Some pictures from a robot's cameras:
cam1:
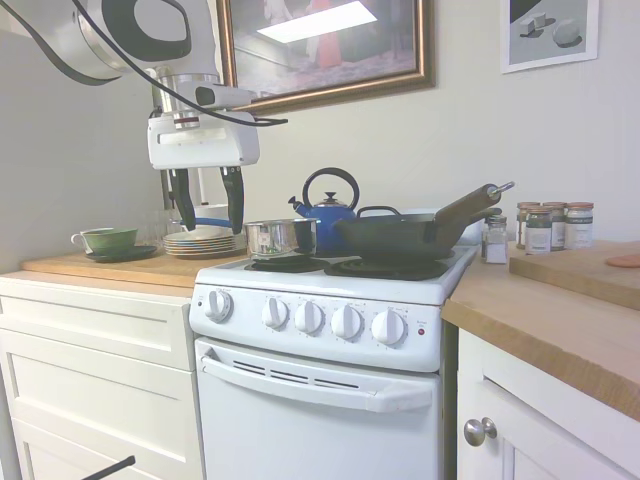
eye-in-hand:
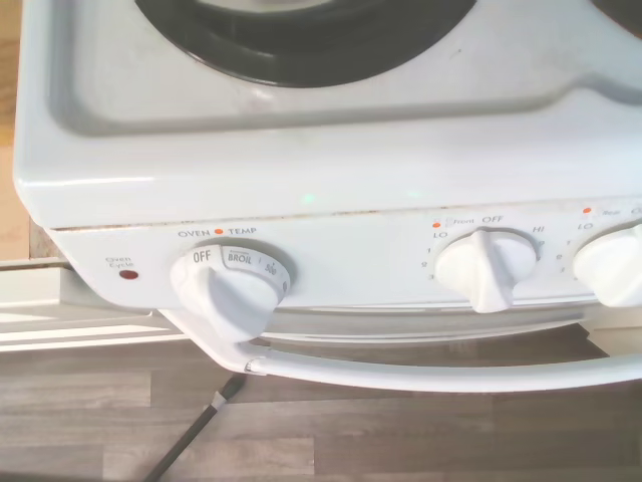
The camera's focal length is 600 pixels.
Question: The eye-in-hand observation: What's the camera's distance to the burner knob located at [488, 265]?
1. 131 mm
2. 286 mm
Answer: 2. 286 mm

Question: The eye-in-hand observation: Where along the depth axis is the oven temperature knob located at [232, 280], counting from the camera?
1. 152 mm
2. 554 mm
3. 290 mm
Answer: 3. 290 mm

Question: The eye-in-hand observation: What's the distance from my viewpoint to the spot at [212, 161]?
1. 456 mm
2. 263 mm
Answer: 2. 263 mm

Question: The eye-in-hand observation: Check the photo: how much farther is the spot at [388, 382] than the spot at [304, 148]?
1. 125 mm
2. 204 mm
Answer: 1. 125 mm

